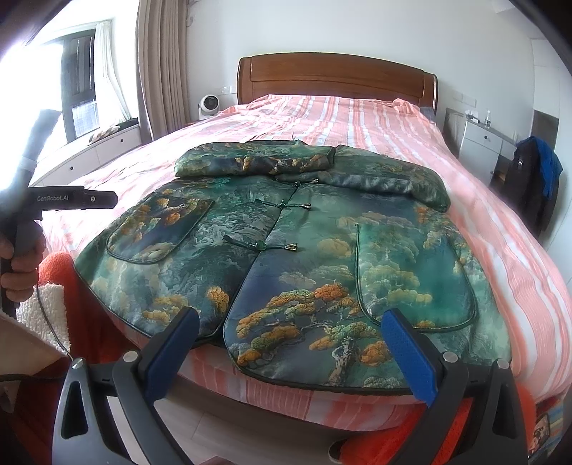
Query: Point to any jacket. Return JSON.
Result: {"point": [286, 247]}
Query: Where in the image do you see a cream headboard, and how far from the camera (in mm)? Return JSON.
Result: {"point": null, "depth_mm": null}
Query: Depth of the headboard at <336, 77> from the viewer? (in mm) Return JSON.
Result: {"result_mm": 1432}
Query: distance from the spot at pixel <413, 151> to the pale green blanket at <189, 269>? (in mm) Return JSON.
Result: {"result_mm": null}
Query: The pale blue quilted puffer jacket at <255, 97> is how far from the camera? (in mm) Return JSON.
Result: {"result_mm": null}
